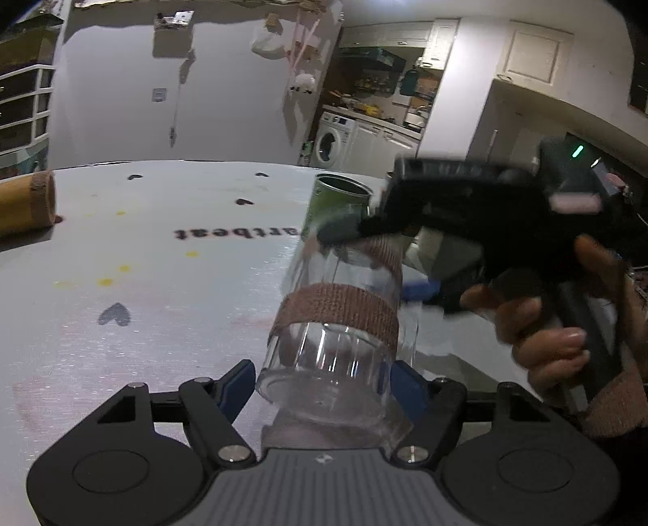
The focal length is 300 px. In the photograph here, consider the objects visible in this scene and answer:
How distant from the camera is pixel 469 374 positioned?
0.259 m

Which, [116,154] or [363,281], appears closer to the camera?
[363,281]

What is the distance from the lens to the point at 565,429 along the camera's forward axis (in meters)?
0.055

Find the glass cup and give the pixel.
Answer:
(335, 344)

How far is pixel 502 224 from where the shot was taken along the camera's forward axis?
13.3 centimetres

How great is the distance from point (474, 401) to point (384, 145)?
100.23 inches

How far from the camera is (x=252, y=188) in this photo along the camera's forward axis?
0.500 m

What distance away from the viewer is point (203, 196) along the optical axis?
42.5 centimetres

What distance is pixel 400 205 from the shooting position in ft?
0.465

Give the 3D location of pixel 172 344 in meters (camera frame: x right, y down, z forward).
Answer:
(-0.111, 0.036, 0.201)

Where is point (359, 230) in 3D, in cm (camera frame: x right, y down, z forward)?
(1.9, -3.5, 16.0)

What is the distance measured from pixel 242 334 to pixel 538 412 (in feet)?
0.675

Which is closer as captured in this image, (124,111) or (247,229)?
(247,229)

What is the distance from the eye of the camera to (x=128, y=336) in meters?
0.191

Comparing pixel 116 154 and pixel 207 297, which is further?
pixel 116 154

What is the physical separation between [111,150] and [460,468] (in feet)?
4.366

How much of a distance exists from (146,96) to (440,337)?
1.233m

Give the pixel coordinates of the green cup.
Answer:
(338, 206)

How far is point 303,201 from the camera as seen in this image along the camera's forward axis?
0.504m
